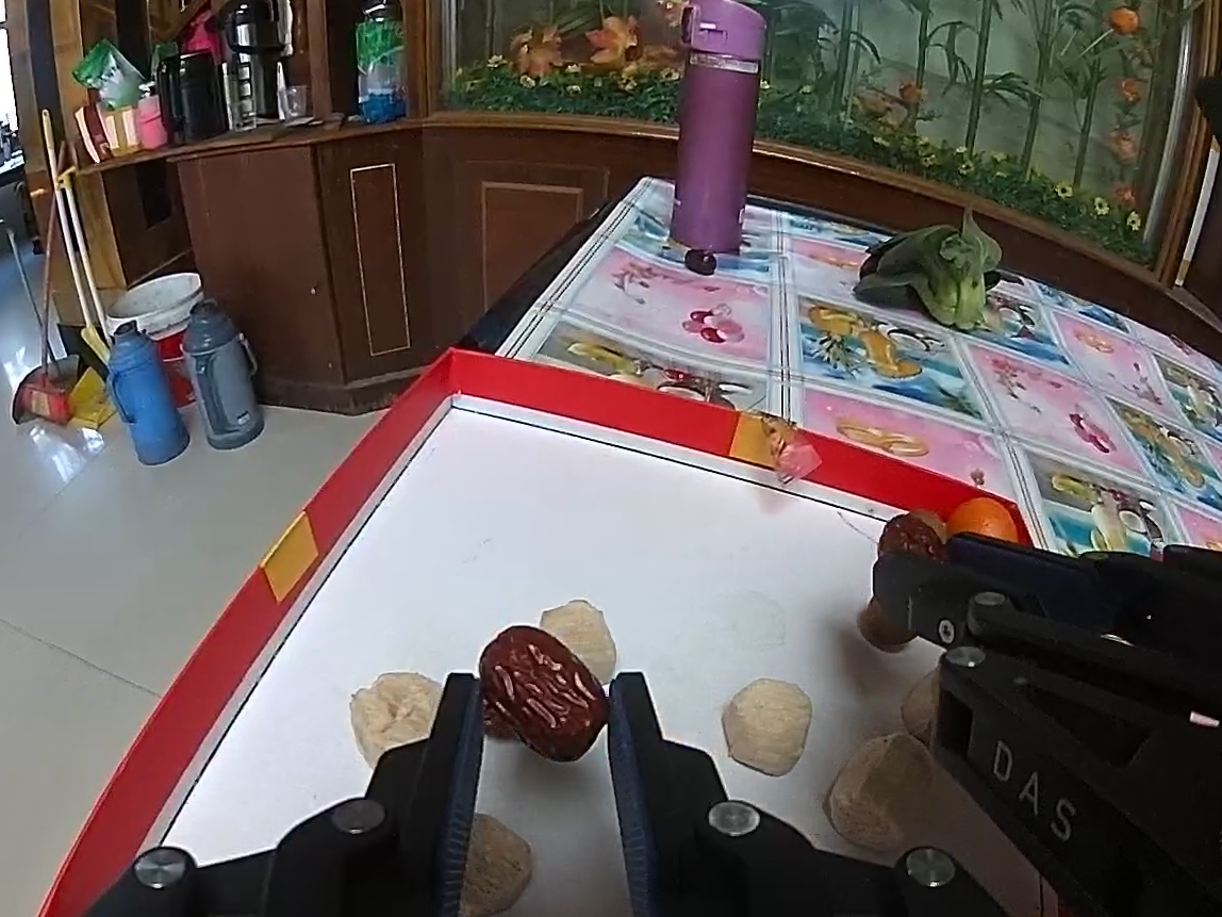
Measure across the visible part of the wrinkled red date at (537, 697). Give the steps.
True span ≈ 2.8 cm
Edge pixels: (486, 646), (589, 749)
Apparent span = √((589 − 486)² + (749 − 646)²) = 146 px
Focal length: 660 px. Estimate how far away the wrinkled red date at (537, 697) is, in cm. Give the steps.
Distance = focal length × true span / apparent span = 660 × 2.8 / 146 = 12.7 cm
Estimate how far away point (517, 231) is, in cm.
134.4
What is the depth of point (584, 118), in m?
1.156
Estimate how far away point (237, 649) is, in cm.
16.9
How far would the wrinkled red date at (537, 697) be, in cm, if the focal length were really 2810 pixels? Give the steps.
Distance = focal length × true span / apparent span = 2810 × 2.8 / 146 = 53.9 cm
